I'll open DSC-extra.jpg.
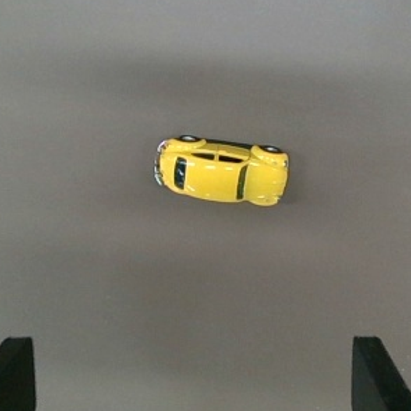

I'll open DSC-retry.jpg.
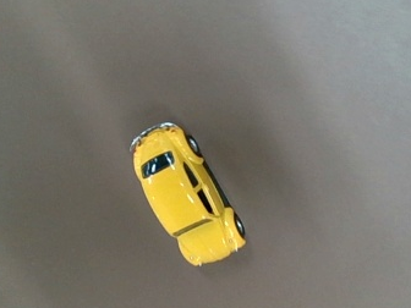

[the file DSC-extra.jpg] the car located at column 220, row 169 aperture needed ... 47mm
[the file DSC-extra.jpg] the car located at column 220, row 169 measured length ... 106mm
